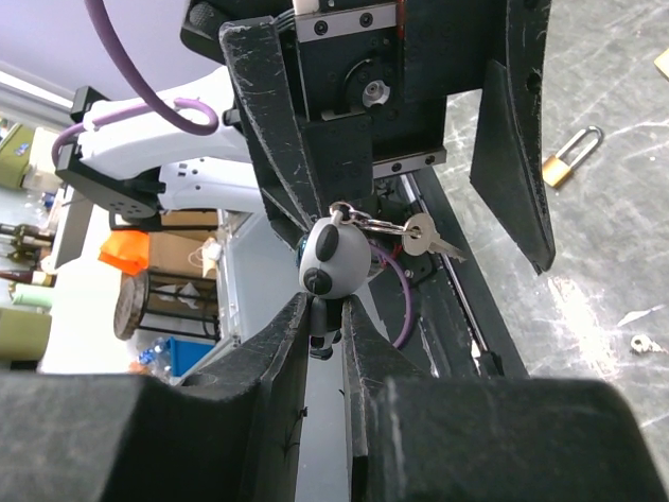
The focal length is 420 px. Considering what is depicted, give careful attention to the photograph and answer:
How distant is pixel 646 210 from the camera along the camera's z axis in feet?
1.26

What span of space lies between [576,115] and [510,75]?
35.2cm

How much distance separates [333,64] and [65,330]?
241.7 centimetres

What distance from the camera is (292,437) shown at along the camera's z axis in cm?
9.5

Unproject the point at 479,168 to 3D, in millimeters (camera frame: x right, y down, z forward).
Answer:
(75, -43, 214)

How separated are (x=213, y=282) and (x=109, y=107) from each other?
216.4 cm

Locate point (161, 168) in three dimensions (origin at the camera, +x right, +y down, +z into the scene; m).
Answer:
(-0.191, -0.092, 0.463)

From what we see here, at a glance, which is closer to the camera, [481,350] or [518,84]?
[518,84]

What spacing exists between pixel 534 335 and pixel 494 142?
0.31m

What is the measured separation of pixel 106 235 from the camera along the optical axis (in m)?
2.44

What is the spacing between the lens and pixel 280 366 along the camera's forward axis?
0.270 ft

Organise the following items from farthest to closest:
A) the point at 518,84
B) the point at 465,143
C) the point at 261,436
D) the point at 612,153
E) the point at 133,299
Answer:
the point at 133,299, the point at 465,143, the point at 612,153, the point at 518,84, the point at 261,436

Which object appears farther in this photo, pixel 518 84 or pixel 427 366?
pixel 427 366

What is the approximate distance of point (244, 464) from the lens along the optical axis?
0.06 metres

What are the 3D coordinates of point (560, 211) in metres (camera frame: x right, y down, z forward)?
(0.245, -0.043, 0.446)

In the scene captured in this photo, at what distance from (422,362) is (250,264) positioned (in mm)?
514

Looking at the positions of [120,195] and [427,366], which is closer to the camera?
[120,195]

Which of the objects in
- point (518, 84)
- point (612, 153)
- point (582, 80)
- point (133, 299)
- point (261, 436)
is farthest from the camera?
point (133, 299)

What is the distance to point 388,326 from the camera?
589 millimetres

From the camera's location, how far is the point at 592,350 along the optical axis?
394 millimetres

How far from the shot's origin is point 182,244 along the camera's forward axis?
2.43 meters

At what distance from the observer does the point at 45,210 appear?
8.434 feet

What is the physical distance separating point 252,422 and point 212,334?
7.897ft
